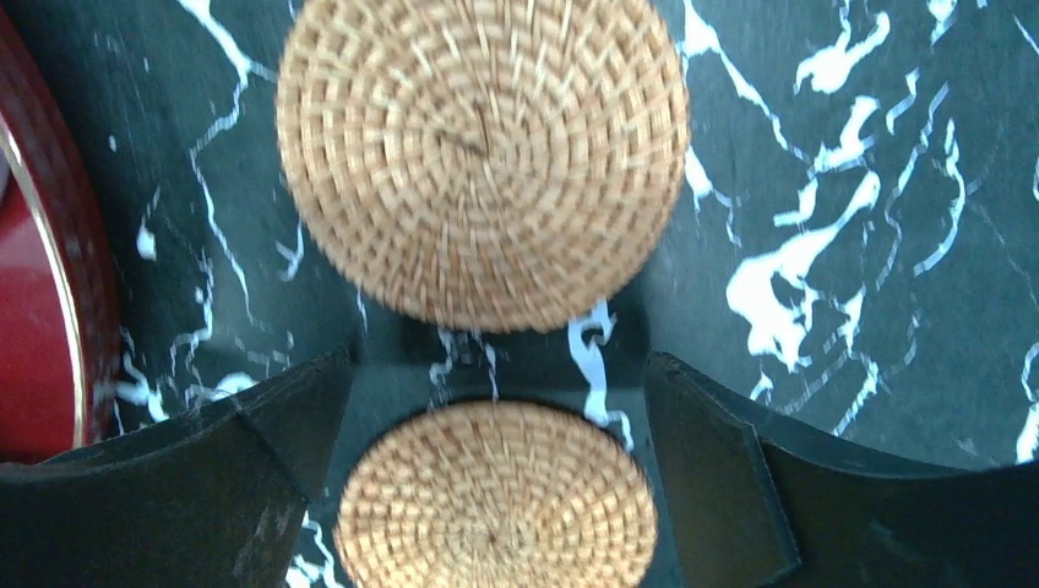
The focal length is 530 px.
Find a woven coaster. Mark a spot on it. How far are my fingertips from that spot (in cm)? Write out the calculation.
Where the fingertips would meet: at (492, 362), depth ≈ 14.9 cm
Woven coaster: at (499, 496), depth ≈ 17.0 cm
Forward = object depth - fingertip depth = 17.0 - 14.9 = 2.1 cm
Right of the fingertips ≈ 0.1 cm
Down from the fingertips ≈ 4.6 cm
Total distance = √(forward² + right² + down²) = √(2.1² + 0.1² + 4.6²) = 5.1 cm
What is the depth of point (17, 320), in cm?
14.6
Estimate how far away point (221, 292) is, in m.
0.15
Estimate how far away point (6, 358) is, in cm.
15.1
